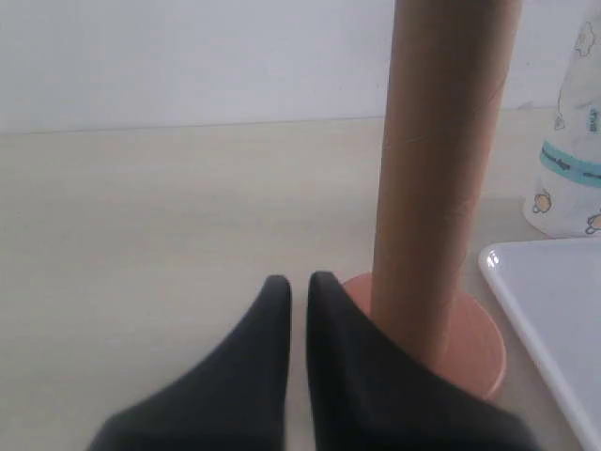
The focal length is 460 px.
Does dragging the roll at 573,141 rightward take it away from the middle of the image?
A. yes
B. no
A
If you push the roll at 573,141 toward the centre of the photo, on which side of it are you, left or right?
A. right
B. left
A
